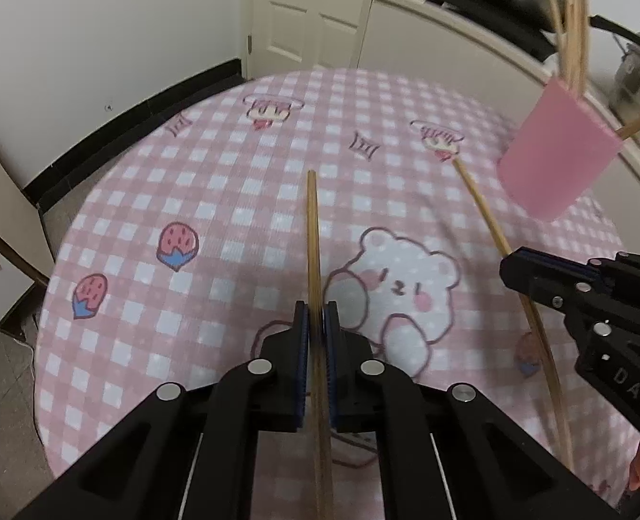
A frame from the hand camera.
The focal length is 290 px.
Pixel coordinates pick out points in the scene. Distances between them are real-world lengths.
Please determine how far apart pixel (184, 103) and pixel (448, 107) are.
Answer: Roughly 147.8cm
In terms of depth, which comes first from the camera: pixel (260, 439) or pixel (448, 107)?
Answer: Pixel (260, 439)
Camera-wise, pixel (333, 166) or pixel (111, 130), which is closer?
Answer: Pixel (333, 166)
